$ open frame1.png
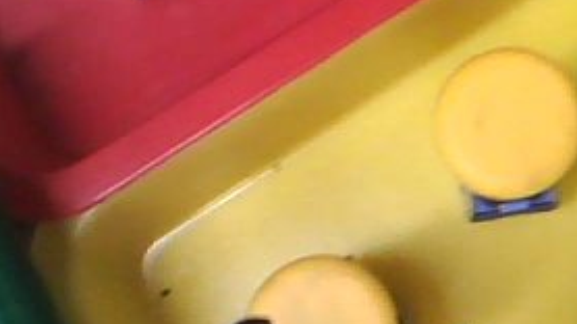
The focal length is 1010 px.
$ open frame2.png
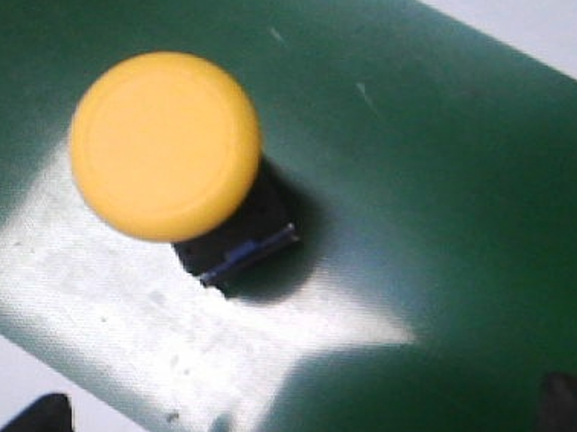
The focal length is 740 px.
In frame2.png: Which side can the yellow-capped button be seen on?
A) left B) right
A
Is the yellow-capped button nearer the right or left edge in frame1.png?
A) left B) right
B
